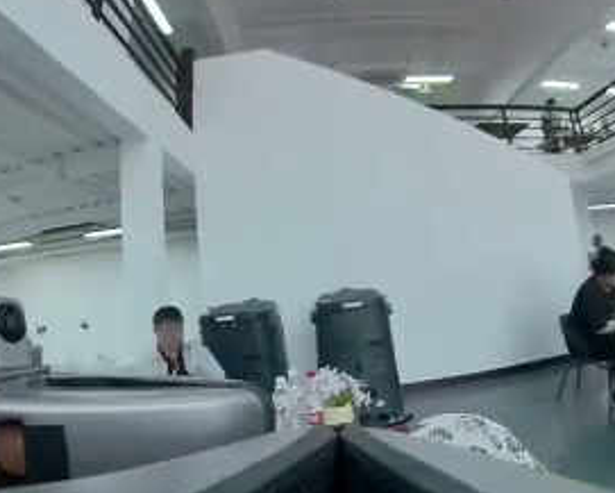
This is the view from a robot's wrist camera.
[request] Need depth of point x=461, y=67 from the camera. (in meters)
[reply] 7.31 metres, roughly.
[request] Need depth of point x=420, y=375 from the camera. (in meters)
[reply] 2.97 metres, roughly.
[request] Need depth of point x=271, y=144 from the camera. (in meters)
[reply] 3.25 metres, roughly.
[request] Need depth of point x=157, y=185 from the camera. (in meters)
[reply] 2.50 metres, roughly.
[request] Need depth of point x=51, y=44 from the camera. (in meters)
[reply] 1.36 metres, roughly.
[request] Need depth of point x=232, y=362 from the camera. (in meters)
[reply] 2.30 metres, roughly.
[request] Please report the distance between the lens and point x=507, y=57. (in meters)
[reply] Roughly 6.30 metres from the viewpoint.
